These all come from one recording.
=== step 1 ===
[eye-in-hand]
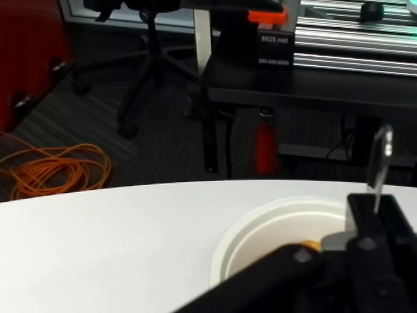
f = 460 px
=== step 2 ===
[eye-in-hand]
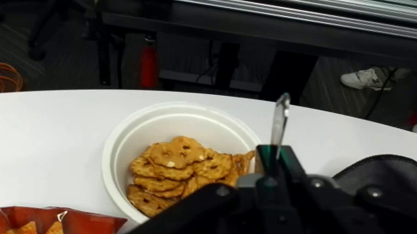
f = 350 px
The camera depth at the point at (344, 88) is 1.85 m.
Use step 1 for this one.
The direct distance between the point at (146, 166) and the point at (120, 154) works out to 0.12 m.
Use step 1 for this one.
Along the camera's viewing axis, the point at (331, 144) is 1.68 m out.
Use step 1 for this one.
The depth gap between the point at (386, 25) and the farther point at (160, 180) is 1.14 m.
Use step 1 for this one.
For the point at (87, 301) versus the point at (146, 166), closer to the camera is the point at (87, 301).
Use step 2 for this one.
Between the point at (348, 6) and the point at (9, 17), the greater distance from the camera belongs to the point at (9, 17).
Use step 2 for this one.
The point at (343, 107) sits 1.74 m from the camera.
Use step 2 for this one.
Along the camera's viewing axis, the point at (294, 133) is 0.45 m out.
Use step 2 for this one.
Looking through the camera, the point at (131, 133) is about 0.34 m away.
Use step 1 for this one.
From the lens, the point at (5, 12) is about 1.82 m away.
